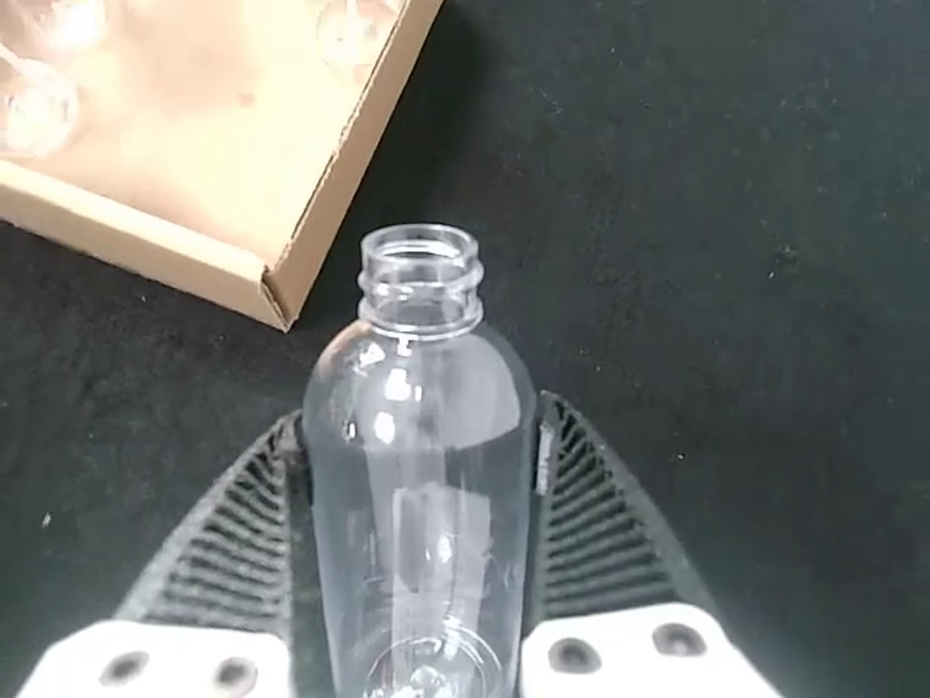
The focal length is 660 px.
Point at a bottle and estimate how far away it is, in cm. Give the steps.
Location: (422, 399)
Opposite edges: (310, 460), (532, 460)
Apparent size = 532 - 310 = 222 px
True size ~ 4.1 cm
Distance from the camera = focal length * true size / apparent size = 660 * 4.1 / 222 = 12.2 cm
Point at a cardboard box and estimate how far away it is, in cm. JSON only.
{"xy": [208, 173], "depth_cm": 23.1}
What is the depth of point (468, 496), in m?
0.117
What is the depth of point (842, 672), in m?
0.204
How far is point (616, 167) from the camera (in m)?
0.242
